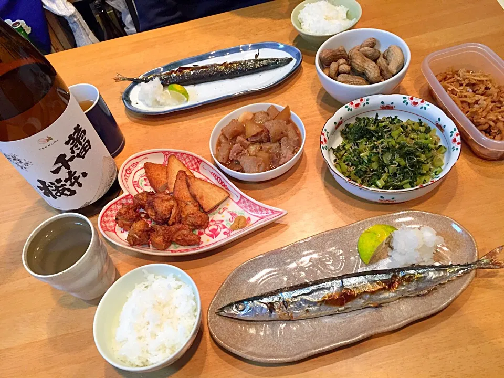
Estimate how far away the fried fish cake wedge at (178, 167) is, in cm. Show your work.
Edges: (172, 154), (170, 191)
Physical size ~ 5.2 cm
Apparent size = sqrt((172 - 170)**2 + (191 - 154)**2) = 37 px
Focal length ~ 400 px
Distance = focal length * physical size / apparent size = 400 * 5.2 / 37 = 56.2 cm
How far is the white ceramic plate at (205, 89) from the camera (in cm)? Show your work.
Edges: (122, 101), (302, 55)
Physical size ~ 31.2 cm
Apparent size = sqrt((302 - 122)**2 + (101 - 55)**2) = 186 px
Distance = focal length * physical size / apparent size = 400 * 31.2 / 186 = 67.1 cm
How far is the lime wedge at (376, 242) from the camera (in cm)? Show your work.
Edges: (392, 225), (362, 262)
Physical size ~ 5.1 cm
Apparent size = sqrt((392 - 362)**2 + (262 - 225)**2) = 48 px
Distance = focal length * physical size / apparent size = 400 * 5.1 / 48 = 42.5 cm
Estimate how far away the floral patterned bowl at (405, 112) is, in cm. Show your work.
Edges: (320, 146), (461, 146)
Physical size ~ 18.4 cm
Apparent size = 461 - 320 = 141 px
Distance = focal length * physical size / apparent size = 400 * 18.4 / 141 = 52.2 cm
